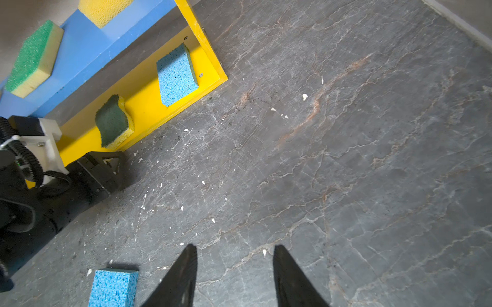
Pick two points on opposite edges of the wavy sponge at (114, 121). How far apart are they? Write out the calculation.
Actual size ≈ 7.4 cm
Opposite edges: (98, 129), (129, 115)
Size in pixels = √((129 − 98)² + (129 − 115)²) = 34 px
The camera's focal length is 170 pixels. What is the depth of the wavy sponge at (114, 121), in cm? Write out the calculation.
Depth = focal length × actual size / size in pixels = 170 × 7.4 / 34 = 37.0 cm
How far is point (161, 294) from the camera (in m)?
0.06
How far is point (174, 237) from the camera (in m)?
0.26
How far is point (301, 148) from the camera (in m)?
0.23
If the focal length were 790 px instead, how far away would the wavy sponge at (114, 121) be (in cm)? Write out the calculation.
Depth = focal length × actual size / size in pixels = 790 × 7.4 / 34 = 171.9 cm
